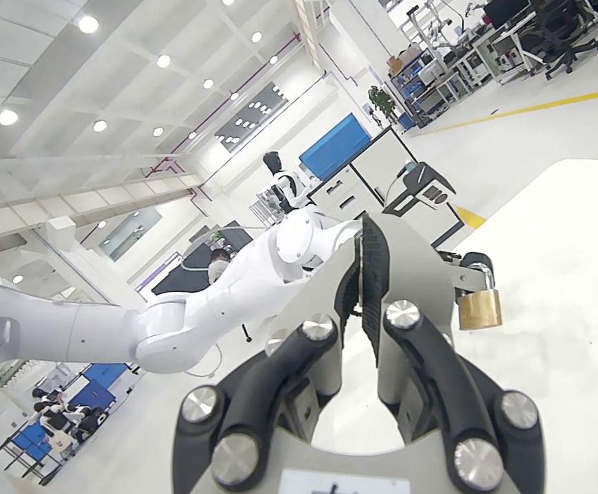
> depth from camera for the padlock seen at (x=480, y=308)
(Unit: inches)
11.2 inches.
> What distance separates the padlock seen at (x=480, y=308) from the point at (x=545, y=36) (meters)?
4.769 meters.
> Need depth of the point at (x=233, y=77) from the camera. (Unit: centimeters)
634.1 centimeters.
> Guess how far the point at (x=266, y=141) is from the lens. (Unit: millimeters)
6348 millimeters.
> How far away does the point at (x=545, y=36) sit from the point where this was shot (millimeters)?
3279 millimeters.
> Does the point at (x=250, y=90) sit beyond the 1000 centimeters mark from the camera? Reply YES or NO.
NO.
